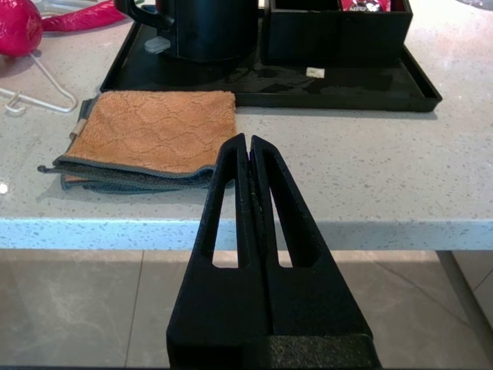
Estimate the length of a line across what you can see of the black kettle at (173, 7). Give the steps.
Actual span ≈ 16.6 cm
Endpoints: (116, 7), (257, 7)
Span in the image = 257 - 116 = 141 px
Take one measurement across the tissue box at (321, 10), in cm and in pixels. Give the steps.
Actual span ≈ 16.8 cm
Endpoints: (265, 10), (411, 12)
Span in the image = √((411 - 265)² + (12 - 10)²) = 146 px
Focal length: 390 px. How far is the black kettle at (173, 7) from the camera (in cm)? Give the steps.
Depth = focal length · actual span / span in the image = 390 · 16.6 / 141 = 45.9 cm
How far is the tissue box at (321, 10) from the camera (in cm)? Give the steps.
Depth = focal length · actual span / span in the image = 390 · 16.8 / 146 = 44.9 cm
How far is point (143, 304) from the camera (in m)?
1.179
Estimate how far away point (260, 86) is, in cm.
44.4
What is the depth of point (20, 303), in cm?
117.9
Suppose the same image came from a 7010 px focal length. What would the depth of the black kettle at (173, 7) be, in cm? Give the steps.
Depth = focal length · actual span / span in the image = 7010 · 16.6 / 141 = 825.3 cm
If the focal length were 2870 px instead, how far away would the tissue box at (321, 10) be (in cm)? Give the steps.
Depth = focal length · actual span / span in the image = 2870 · 16.8 / 146 = 330.2 cm
